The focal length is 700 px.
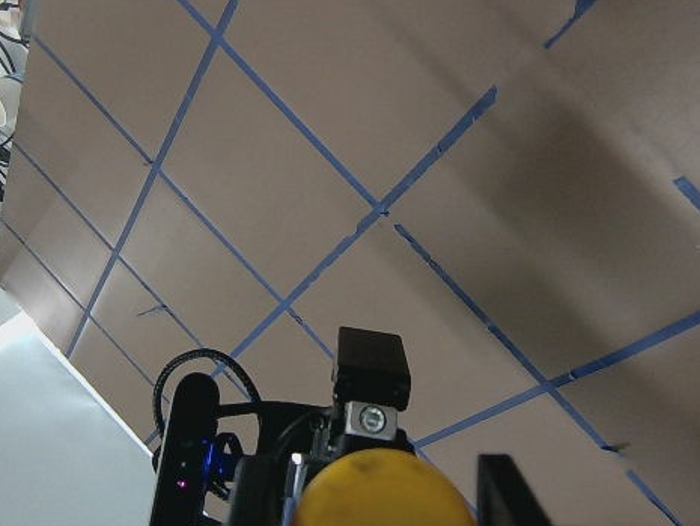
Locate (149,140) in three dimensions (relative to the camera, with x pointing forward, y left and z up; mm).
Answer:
(854, 248, 151)

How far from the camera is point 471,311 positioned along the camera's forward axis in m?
0.70

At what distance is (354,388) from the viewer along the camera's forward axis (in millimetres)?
259

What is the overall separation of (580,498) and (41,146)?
2.809 ft

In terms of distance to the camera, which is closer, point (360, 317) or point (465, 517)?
point (465, 517)

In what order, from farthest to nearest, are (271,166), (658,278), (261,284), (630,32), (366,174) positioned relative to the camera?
(261,284) → (271,166) → (366,174) → (658,278) → (630,32)

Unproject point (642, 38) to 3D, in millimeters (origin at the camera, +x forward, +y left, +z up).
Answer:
(473, -196, 151)

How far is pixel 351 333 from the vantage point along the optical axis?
29.9 centimetres

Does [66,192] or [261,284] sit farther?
[66,192]

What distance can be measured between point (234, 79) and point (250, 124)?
50 millimetres

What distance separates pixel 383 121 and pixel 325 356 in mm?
357

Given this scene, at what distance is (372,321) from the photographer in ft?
2.62

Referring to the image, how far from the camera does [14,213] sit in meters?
1.19

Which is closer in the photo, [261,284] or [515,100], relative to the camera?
[515,100]

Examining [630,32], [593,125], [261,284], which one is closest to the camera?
[630,32]

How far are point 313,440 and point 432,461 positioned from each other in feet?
2.00

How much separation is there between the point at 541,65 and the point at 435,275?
0.804ft

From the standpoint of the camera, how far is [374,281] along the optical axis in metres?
0.76

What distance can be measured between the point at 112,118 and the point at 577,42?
0.59m

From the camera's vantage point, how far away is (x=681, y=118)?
48.8 cm

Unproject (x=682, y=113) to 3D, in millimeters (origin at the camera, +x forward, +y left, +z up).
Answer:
(486, -228, 102)

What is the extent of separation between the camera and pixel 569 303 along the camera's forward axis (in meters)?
0.63

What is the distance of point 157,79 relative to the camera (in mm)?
782
